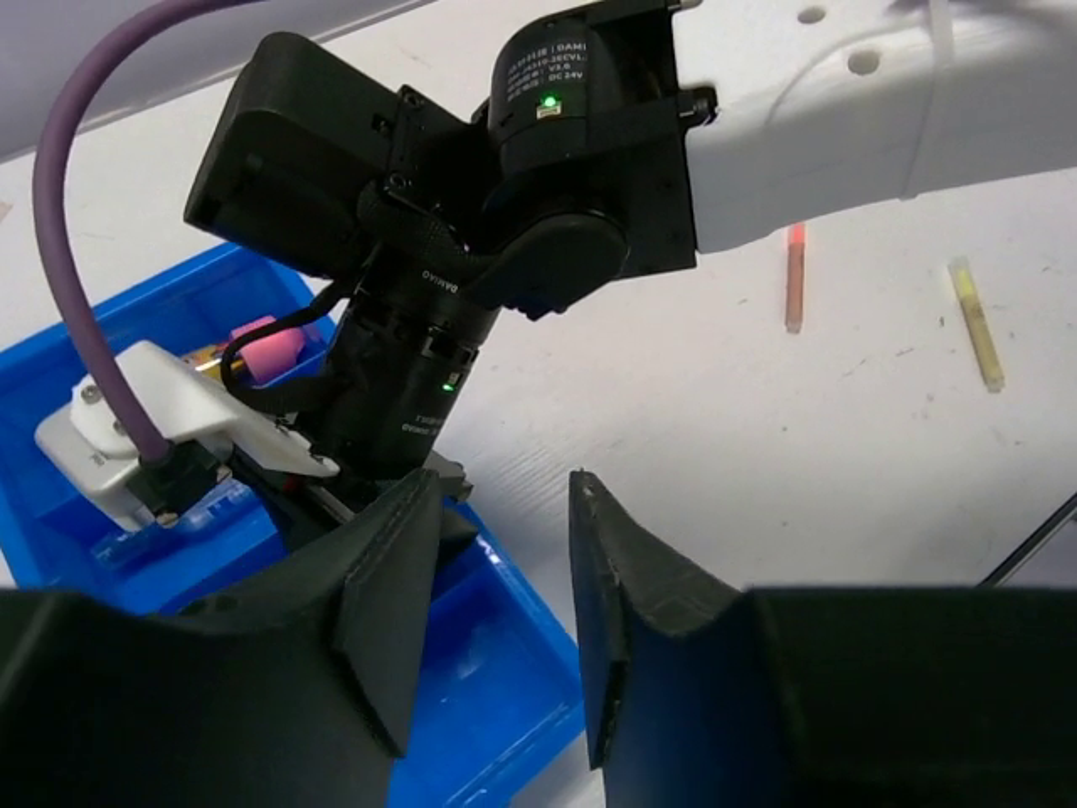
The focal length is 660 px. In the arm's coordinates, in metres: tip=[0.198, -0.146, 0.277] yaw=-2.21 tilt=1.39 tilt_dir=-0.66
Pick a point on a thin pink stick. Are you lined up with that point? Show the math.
Thin pink stick: pixel (793, 278)
Spot straight below the gripper: (485, 658)
Offset right in the picture ≈ 0.231 m
Offset up in the picture ≈ 0.281 m
Picture right, in the arm's axes = (cos(yaw), sin(yaw)) = (cos(-2.21), sin(-2.21)) = (-0.597, -0.803)
Picture up, in the arm's axes = (-sin(yaw), cos(yaw)) = (0.803, -0.597)
Move = offset right × picture right + offset up × picture up = 0.231 × (-0.597, -0.803) + 0.281 × (0.803, -0.597) = (0.088, -0.353) m
Goal = tip + move = (0.198, -0.146) + (0.088, -0.353) = (0.286, -0.499) m
Length of the move = √(0.088² + (-0.353)²) = 0.364 m
Lined up (within 0.02 m)? 0.364 ≥ 0.02, so no
